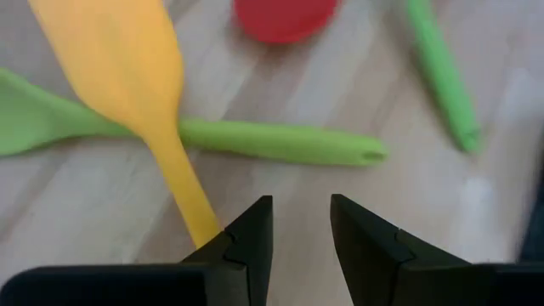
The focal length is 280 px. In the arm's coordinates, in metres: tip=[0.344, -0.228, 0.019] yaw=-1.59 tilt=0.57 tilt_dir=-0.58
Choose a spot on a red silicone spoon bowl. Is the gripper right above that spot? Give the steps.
Red silicone spoon bowl: at (280, 21)
Where the gripper would land: (282, 202)
Gap right in the picture ≈ -0.005 m
Gap up in the picture ≈ 0.082 m
Picture right, in the arm's axes = (cos(yaw), sin(yaw)) = (cos(-1.59), sin(-1.59)) = (-0.019, -1.000)
Picture up, in the arm's axes = (-sin(yaw), cos(yaw)) = (1.000, -0.019)
Move = gap right × picture right + gap up × picture up = -0.005 × (-0.019, -1.000) + 0.082 × (1.000, -0.019) = (0.082, 0.003) m
Target = tip + move = (0.344, -0.228) + (0.082, 0.003) = (0.426, -0.225) m
Length of the move = √(0.082² + 0.003²) = 0.082 m
Lined up (within 0.02 m)? 0.082 ≥ 0.02, so no
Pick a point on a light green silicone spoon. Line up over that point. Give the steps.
Light green silicone spoon: at (42, 118)
Where the gripper would land: (282, 202)
Gap right in the picture ≈ -0.097 m
Gap up in the picture ≈ 0.032 m
Picture right, in the arm's axes = (cos(yaw), sin(yaw)) = (cos(-1.59), sin(-1.59)) = (-0.019, -1.000)
Picture up, in the arm's axes = (-sin(yaw), cos(yaw)) = (1.000, -0.019)
Move = gap right × picture right + gap up × picture up = -0.097 × (-0.019, -1.000) + 0.032 × (1.000, -0.019) = (0.034, 0.096) m
Target = tip + move = (0.344, -0.228) + (0.034, 0.096) = (0.378, -0.132) m
Length of the move = √(0.034² + 0.096²) = 0.102 m
Lined up before moving (within 0.02 m)? 0.102 ≥ 0.02, so no
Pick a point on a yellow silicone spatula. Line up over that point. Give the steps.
Yellow silicone spatula: at (110, 35)
Where the gripper would land: (282, 202)
Gap right in the picture ≈ -0.074 m
Gap up in the picture ≈ 0.065 m
Picture right, in the arm's axes = (cos(yaw), sin(yaw)) = (cos(-1.59), sin(-1.59)) = (-0.019, -1.000)
Picture up, in the arm's axes = (-sin(yaw), cos(yaw)) = (1.000, -0.019)
Move = gap right × picture right + gap up × picture up = -0.074 × (-0.019, -1.000) + 0.065 × (1.000, -0.019) = (0.066, 0.073) m
Target = tip + move = (0.344, -0.228) + (0.066, 0.073) = (0.410, -0.155) m
Length of the move = √(0.066² + 0.073²) = 0.098 m
Lined up before moving (within 0.02 m)? 0.098 ≥ 0.02, so no
